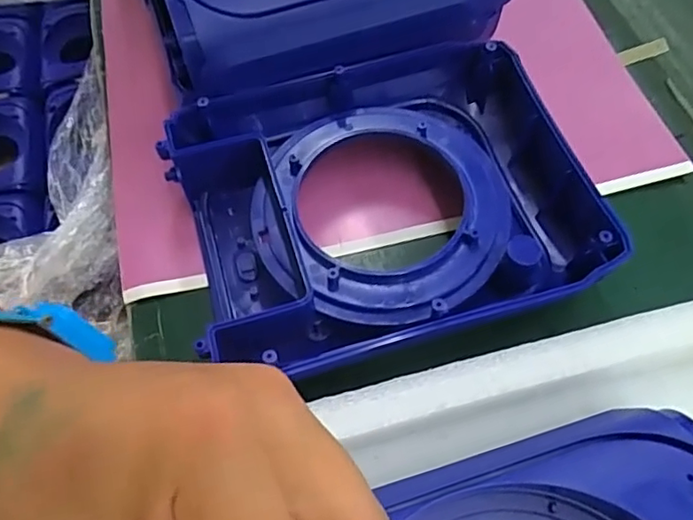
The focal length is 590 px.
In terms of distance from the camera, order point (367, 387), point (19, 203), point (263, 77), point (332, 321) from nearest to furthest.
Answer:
point (367, 387) → point (332, 321) → point (263, 77) → point (19, 203)

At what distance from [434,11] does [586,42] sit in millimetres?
125

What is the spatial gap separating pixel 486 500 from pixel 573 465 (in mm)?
39

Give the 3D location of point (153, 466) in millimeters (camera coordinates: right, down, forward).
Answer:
(-46, 49, 140)

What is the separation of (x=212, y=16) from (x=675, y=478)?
32.0 centimetres

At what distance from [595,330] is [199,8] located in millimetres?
274

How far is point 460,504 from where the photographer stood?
0.824 ft

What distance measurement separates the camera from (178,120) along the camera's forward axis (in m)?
0.353

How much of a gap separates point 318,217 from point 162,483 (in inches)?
10.68

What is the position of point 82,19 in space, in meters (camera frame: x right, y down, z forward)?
(-0.564, -0.513, 1.265)

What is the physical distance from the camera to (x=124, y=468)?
0.462 feet

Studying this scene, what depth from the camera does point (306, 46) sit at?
0.356m

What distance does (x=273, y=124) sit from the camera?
0.381 m

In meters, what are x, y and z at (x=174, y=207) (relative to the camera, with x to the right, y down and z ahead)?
(-0.112, -0.034, 0.383)

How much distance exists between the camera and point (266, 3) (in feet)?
1.122

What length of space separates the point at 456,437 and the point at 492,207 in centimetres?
13.2

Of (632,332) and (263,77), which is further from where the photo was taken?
(263,77)

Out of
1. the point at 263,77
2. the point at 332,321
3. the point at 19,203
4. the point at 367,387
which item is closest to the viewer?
the point at 367,387

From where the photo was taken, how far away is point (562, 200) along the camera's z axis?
0.353 m

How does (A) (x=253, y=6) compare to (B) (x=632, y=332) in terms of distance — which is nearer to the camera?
(B) (x=632, y=332)

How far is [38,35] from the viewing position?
1.270 metres

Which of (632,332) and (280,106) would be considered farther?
(280,106)

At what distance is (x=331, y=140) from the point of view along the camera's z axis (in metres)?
0.361
